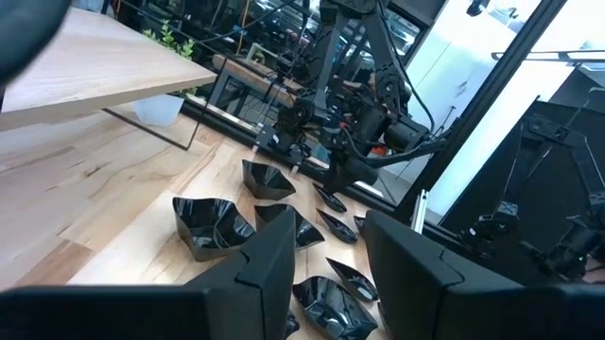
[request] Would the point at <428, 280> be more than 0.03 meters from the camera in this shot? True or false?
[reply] True.
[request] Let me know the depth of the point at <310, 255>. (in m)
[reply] It's about 0.47 meters away.
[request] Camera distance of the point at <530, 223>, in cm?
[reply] I'd estimate 202 centimeters.
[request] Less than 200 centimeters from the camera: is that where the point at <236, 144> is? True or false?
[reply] True.
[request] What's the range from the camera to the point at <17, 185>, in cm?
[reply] Looks like 31 centimeters.
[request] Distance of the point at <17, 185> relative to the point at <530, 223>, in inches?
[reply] ~99 inches
